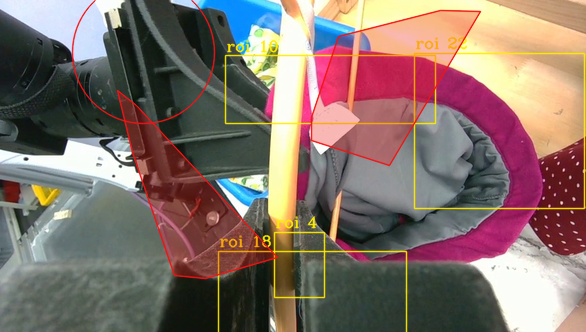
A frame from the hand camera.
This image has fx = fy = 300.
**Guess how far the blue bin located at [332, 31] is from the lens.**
18.3 inches

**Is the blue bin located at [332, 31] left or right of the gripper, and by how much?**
Right by 2.5 inches

